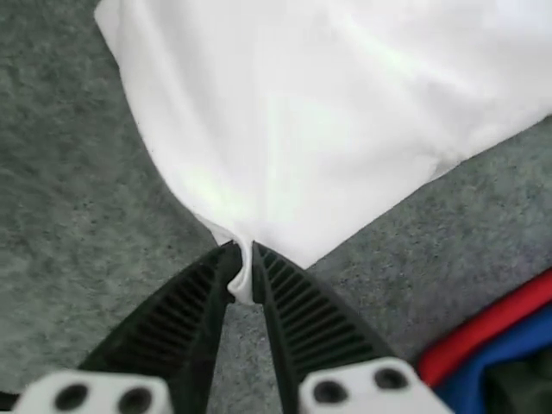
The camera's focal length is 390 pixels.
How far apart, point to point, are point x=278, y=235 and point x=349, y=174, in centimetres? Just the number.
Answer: 3.8
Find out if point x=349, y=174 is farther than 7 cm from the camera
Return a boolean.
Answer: True
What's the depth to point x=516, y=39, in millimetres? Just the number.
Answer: 152
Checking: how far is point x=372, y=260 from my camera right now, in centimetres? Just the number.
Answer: 17.7
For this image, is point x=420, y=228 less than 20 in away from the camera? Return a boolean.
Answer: True
